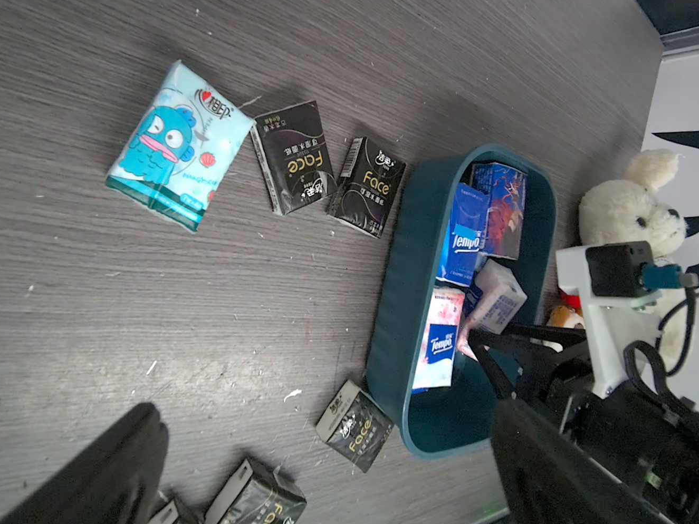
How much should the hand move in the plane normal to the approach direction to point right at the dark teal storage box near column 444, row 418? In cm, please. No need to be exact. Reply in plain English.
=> The alignment correction needed for the dark teal storage box near column 444, row 418 in the tool frame is 12 centimeters right and 22 centimeters down.
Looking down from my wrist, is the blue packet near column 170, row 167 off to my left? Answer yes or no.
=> yes
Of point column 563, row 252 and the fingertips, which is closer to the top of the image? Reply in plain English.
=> Point column 563, row 252 is closer to the top edge than the fingertips.
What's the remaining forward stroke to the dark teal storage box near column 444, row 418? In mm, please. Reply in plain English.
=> The forward offset of the dark teal storage box near column 444, row 418 from the gripper's fingertips along the gripper's axis is 159 millimeters.
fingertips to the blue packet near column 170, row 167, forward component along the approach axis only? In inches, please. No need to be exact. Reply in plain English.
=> Moving straight along its axis, the tool tip reaches the level of the blue packet near column 170, row 167 after 5 inches.
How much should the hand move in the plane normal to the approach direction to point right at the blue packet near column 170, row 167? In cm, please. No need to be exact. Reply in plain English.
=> The sideways and vertical offset from the gripper's axis to the blue packet near column 170, row 167 is 8 centimeters left and 3 centimeters up.
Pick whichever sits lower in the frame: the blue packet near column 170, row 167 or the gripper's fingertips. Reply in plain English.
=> In the frame, the gripper's fingertips appear lower than the blue packet near column 170, row 167.
